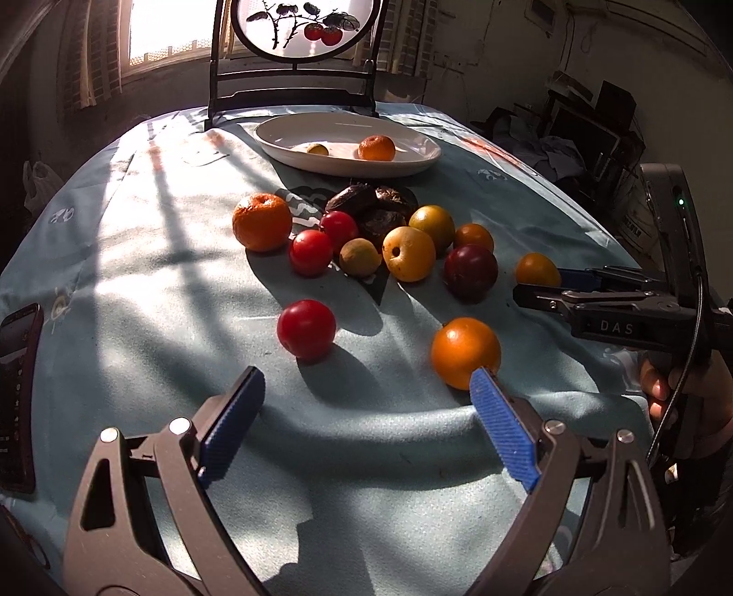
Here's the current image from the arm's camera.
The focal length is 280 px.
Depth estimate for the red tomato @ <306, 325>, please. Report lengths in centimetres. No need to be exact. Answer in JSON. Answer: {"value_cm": 13}
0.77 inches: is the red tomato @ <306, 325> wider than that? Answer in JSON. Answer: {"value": true}
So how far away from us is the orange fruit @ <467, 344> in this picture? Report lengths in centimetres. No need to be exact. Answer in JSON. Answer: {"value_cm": 13}
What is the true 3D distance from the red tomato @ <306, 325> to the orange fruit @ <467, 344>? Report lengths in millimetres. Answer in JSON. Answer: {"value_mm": 79}
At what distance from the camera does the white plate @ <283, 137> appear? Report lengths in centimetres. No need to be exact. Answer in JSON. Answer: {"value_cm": 36}
